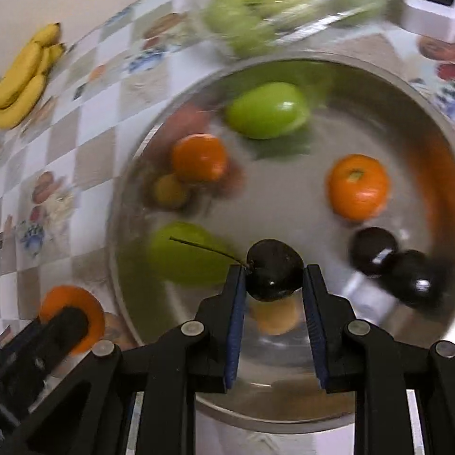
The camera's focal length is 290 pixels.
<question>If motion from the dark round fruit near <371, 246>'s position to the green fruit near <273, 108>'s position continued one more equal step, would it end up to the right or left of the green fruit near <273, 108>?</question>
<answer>left</answer>
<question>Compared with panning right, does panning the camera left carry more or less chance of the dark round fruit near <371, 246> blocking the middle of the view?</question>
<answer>less</answer>
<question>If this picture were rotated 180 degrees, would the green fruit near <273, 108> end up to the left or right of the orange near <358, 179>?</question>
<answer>right</answer>
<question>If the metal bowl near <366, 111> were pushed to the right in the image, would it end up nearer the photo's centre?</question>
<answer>no</answer>
